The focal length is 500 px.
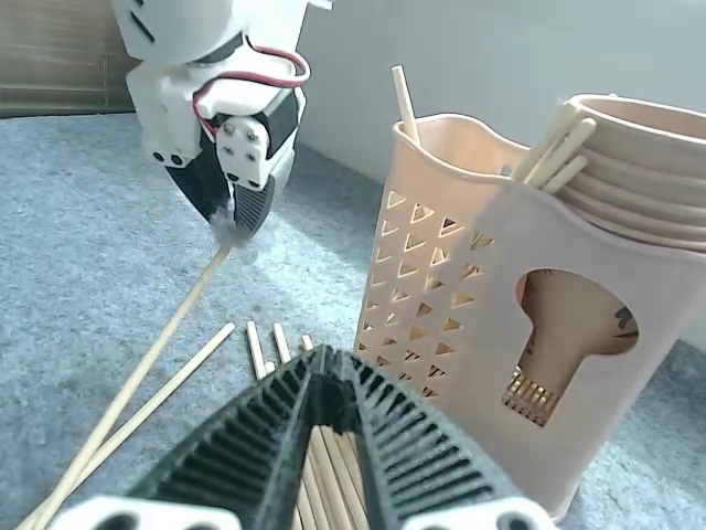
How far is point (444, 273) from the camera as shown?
0.232m

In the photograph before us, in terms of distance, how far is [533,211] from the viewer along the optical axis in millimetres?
195

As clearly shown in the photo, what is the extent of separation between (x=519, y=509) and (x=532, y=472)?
18.8 centimetres

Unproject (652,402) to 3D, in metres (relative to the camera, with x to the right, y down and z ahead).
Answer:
(0.201, 0.096, 0.351)

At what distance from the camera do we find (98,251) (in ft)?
1.228

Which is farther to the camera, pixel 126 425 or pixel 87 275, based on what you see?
pixel 87 275

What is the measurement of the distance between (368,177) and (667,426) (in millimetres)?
415

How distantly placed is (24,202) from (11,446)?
259 mm

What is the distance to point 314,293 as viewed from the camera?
0.384 meters

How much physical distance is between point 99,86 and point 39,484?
1.863 ft

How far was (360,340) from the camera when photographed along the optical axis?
0.285m

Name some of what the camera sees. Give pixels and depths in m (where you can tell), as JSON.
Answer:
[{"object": "basket", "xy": [496, 287], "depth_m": 0.218}, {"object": "stick", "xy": [143, 370]}]

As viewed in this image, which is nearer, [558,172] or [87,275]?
[558,172]

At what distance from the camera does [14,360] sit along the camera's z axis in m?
0.272

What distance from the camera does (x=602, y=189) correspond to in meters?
0.179

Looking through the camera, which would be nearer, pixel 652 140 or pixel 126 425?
pixel 652 140

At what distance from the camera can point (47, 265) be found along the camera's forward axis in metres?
0.348

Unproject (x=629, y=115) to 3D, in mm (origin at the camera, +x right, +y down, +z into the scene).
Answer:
(115, -66, 219)
